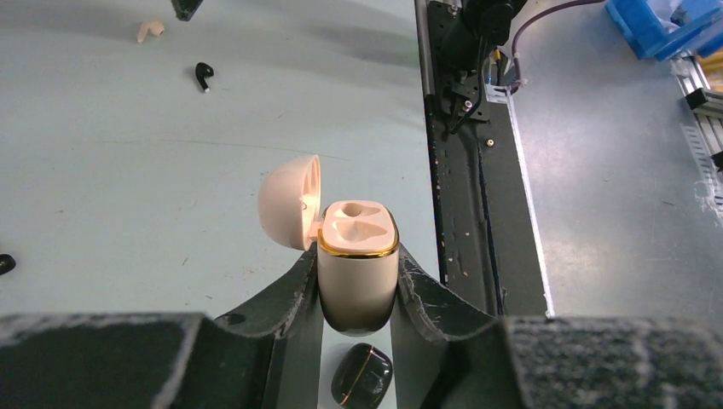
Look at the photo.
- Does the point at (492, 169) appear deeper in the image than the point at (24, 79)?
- Yes
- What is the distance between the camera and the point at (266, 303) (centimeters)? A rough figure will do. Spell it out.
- Nine centimetres
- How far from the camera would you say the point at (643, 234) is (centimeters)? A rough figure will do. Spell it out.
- Forty-eight centimetres
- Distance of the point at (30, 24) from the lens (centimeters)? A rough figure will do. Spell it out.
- Thirty-five centimetres
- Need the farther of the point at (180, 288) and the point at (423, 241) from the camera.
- The point at (423, 241)
